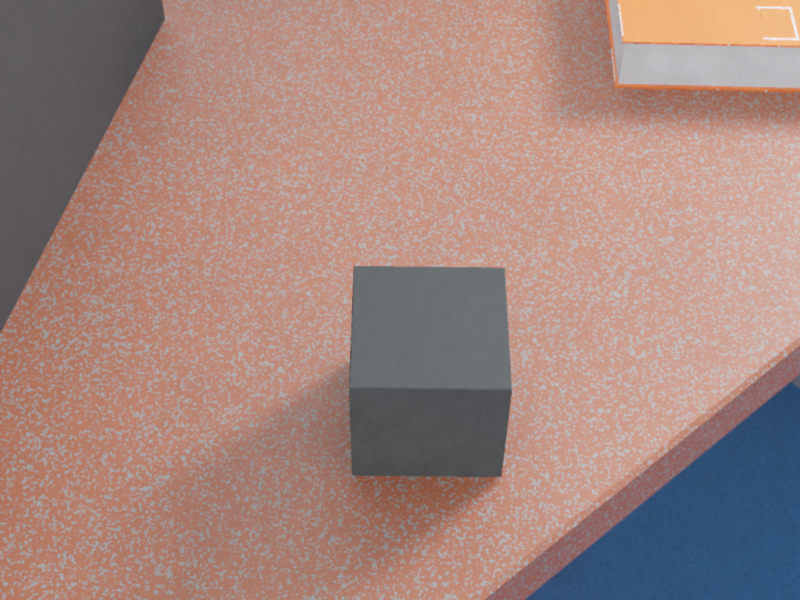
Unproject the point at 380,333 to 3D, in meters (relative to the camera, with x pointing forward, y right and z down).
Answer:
(0.437, -0.006, 0.011)

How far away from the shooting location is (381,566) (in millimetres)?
440

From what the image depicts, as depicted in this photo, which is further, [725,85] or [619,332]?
[725,85]

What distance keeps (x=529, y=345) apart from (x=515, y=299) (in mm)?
22

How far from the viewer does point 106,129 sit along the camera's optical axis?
0.570 m

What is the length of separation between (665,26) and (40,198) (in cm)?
26.9

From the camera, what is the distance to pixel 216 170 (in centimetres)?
55.6

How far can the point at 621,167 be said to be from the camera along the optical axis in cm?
55.9

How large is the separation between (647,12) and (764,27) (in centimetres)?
5.0

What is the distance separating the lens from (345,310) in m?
0.509

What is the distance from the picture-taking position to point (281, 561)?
441mm

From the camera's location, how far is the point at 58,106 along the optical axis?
1.696 ft

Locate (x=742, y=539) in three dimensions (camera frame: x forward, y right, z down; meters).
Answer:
(1.457, 0.368, 0.257)

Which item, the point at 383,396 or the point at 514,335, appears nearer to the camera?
the point at 383,396

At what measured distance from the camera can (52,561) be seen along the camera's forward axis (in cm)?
44.1

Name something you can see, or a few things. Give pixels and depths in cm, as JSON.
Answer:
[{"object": "block", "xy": [429, 371], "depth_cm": 42.7}]

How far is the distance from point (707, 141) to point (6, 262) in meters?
0.288
